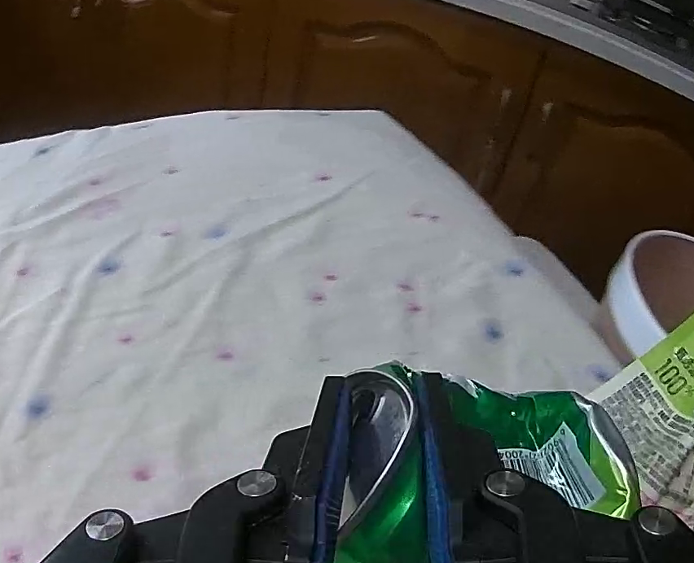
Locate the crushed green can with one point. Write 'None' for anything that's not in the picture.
[538, 422]
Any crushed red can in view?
nope
